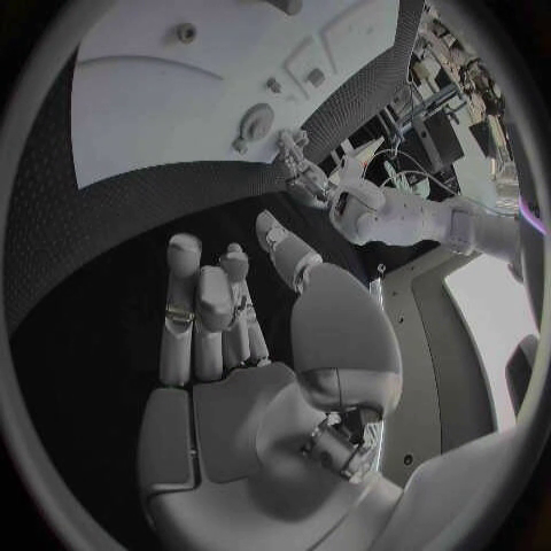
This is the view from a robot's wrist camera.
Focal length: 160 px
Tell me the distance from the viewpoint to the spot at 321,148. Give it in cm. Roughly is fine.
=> 49 centimeters
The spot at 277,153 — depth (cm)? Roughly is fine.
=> 34 centimeters
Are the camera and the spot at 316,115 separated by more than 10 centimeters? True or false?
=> true
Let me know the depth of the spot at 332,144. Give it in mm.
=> 506 millimeters
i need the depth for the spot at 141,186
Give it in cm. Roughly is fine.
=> 15 centimeters
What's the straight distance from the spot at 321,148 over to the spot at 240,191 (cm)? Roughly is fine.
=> 35 centimeters
